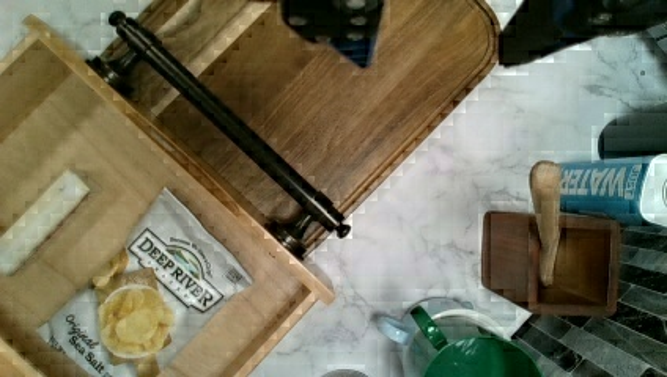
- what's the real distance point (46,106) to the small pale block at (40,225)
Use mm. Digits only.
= 125
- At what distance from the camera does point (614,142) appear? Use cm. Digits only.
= 56.0
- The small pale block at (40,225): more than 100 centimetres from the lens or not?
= No.
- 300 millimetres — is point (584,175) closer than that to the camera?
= No.
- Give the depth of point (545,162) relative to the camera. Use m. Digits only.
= 0.291
